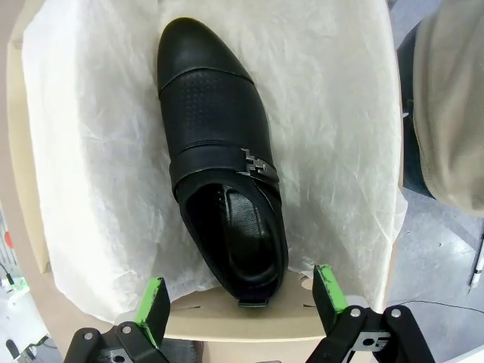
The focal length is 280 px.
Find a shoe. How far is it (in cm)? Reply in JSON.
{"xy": [219, 152], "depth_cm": 19.3}
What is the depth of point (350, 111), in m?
0.192
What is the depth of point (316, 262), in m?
0.267
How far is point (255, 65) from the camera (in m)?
0.261
